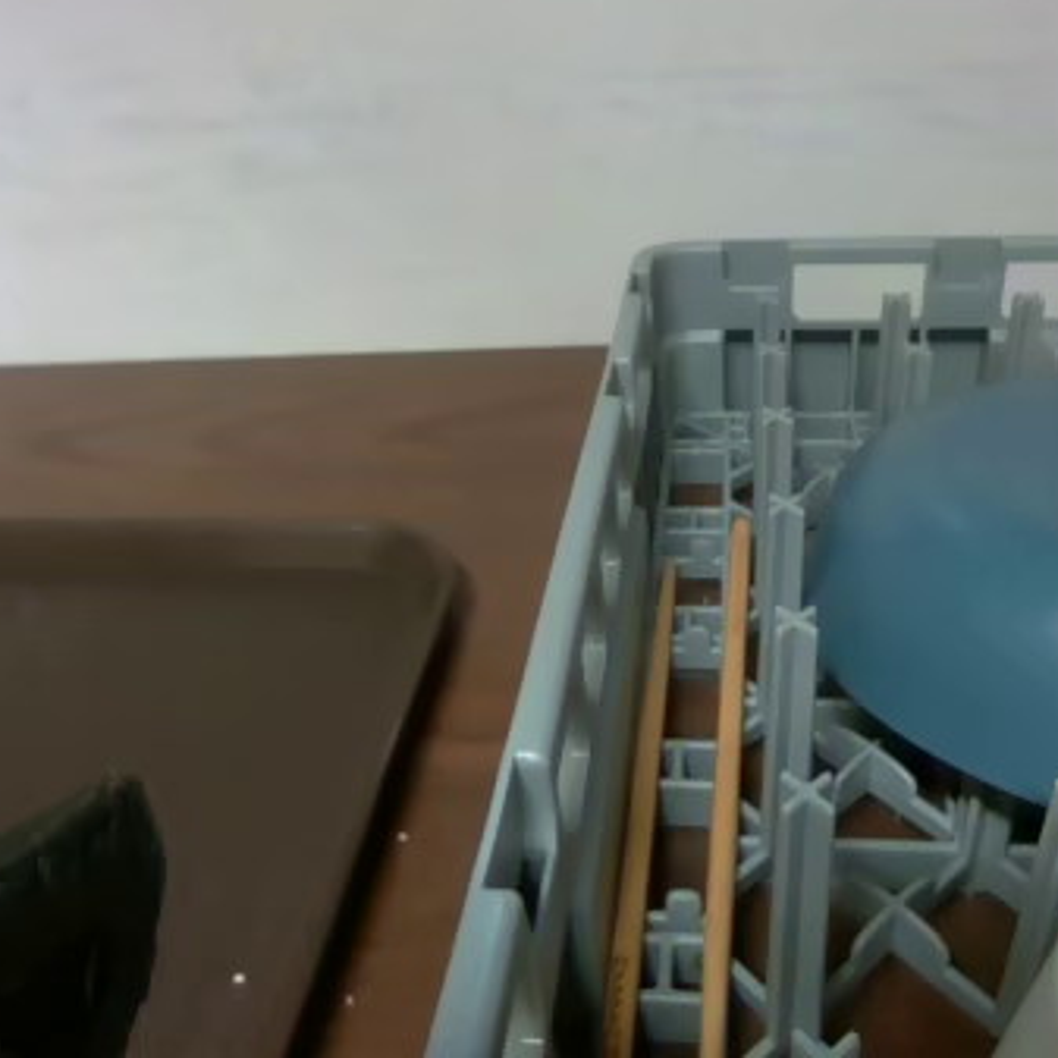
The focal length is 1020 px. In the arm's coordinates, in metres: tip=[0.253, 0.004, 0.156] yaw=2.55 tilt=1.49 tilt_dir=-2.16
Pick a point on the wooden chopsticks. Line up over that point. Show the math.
Wooden chopsticks: at (729, 777)
Going straight down, the gripper lands: below the image
Offset right in the image ≈ 0.015 m
Offset up in the image ≈ 0.151 m
Image right, in the arm's axes = (cos(yaw), sin(yaw)) = (cos(2.55), sin(2.55)) = (-0.830, 0.558)
Image up, in the arm's axes = (-sin(yaw), cos(yaw)) = (-0.558, -0.830)
Move = offset right × image right + offset up × image up = 0.015 × (-0.830, 0.558) + 0.151 × (-0.558, -0.830) = (-0.097, -0.117) m
Goal = tip + move = (0.253, 0.004) + (-0.097, -0.117) = (0.156, -0.113) m
Length of the move = √((-0.097)² + (-0.117)²) = 0.152 m
Lined up before moving (within 0.02 m)? 0.152 ≥ 0.02, so no
